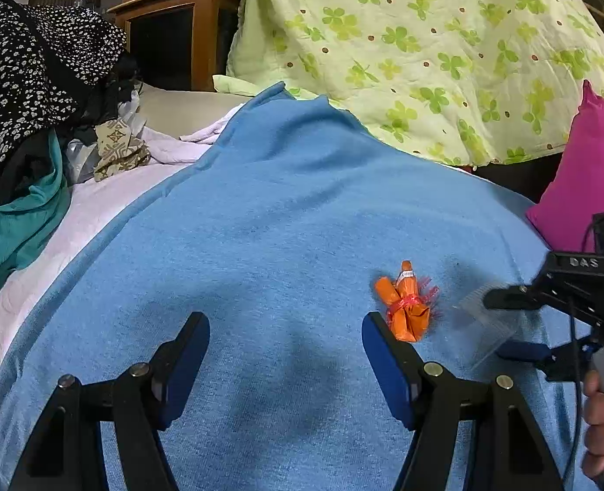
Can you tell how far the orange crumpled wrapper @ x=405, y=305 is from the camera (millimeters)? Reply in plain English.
The depth of the orange crumpled wrapper @ x=405, y=305 is 212 mm.
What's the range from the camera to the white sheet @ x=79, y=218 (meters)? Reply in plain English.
Looking through the camera, the white sheet @ x=79, y=218 is about 0.278 m away.
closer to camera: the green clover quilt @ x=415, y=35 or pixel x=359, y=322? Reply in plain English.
From the camera's viewpoint, the closer of the green clover quilt @ x=415, y=35 and pixel x=359, y=322 is pixel x=359, y=322.
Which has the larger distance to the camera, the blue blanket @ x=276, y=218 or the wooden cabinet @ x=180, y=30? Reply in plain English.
Of the blue blanket @ x=276, y=218 and the wooden cabinet @ x=180, y=30, the one with the larger depth is the wooden cabinet.
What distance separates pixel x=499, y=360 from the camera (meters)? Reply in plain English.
The distance from the camera to pixel x=499, y=360 is 0.185 m.
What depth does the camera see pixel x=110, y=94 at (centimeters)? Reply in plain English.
From the viewpoint of this photo, pixel x=110, y=94 is 43.0 cm away.
